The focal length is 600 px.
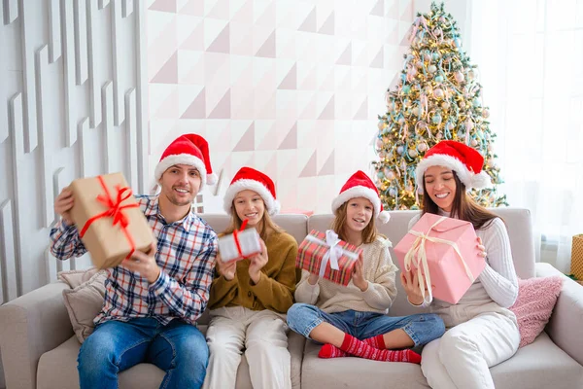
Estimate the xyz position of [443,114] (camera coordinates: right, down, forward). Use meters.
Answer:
(0.92, -0.49, 3.65)

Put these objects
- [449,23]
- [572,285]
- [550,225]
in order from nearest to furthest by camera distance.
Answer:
[572,285]
[449,23]
[550,225]

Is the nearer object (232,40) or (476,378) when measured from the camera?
(476,378)

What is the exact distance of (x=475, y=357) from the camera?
83.1 inches

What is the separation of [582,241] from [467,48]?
66.0 inches

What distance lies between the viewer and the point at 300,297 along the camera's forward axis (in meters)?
2.55

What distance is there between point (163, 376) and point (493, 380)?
1.20 m

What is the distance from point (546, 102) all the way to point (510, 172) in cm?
57

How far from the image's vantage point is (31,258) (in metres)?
2.92

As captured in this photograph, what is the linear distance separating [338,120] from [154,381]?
305cm

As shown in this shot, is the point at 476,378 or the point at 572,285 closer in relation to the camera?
the point at 476,378

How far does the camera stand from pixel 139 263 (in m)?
2.07

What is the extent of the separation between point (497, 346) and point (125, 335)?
1383 mm

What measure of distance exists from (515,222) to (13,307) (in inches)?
85.7

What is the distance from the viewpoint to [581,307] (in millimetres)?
2342

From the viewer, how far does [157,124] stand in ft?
12.6

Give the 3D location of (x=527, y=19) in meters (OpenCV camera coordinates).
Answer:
(1.70, -1.26, 4.36)

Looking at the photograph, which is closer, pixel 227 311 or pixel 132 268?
pixel 132 268

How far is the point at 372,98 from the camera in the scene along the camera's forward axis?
5.02 m

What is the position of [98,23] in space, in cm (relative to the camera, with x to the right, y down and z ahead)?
(-101, -89, 315)

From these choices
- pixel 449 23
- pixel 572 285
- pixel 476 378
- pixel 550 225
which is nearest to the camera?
pixel 476 378

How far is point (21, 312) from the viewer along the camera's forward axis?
2293 millimetres

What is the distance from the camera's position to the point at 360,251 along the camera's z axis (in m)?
2.39
